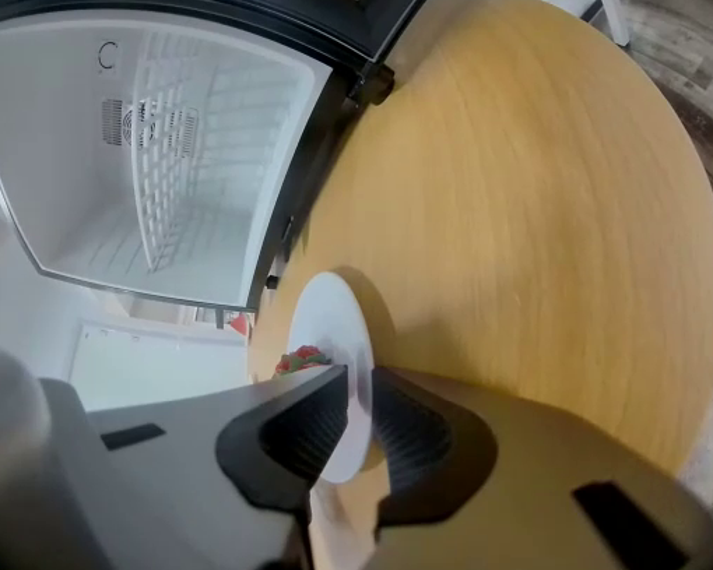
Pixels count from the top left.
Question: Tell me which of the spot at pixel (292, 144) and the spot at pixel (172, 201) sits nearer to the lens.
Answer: Of the spot at pixel (292, 144) and the spot at pixel (172, 201), the lower depth value goes to the spot at pixel (292, 144).

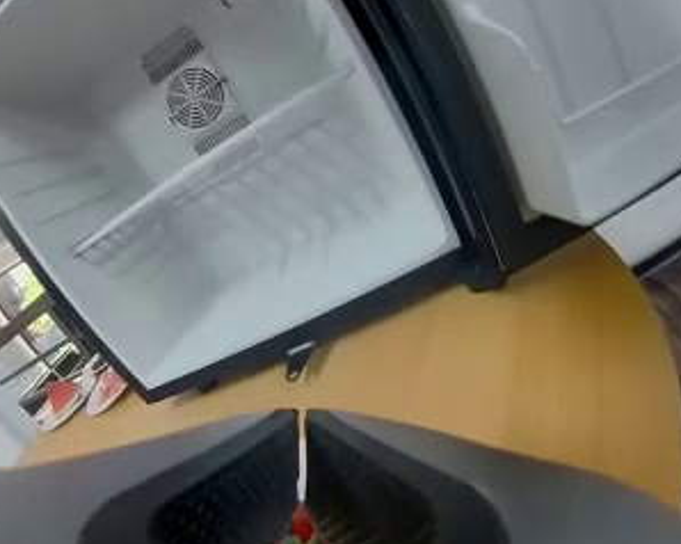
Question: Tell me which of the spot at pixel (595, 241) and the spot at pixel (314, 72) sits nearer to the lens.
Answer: Of the spot at pixel (595, 241) and the spot at pixel (314, 72), the lower depth value goes to the spot at pixel (595, 241).

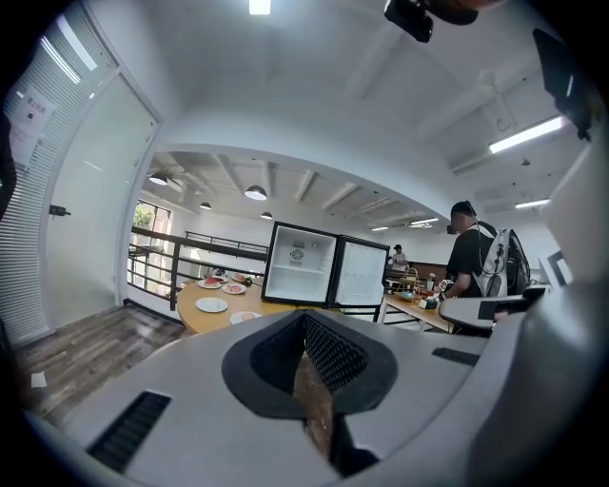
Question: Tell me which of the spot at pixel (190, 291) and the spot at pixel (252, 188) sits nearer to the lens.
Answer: Of the spot at pixel (190, 291) and the spot at pixel (252, 188), the lower depth value goes to the spot at pixel (190, 291).

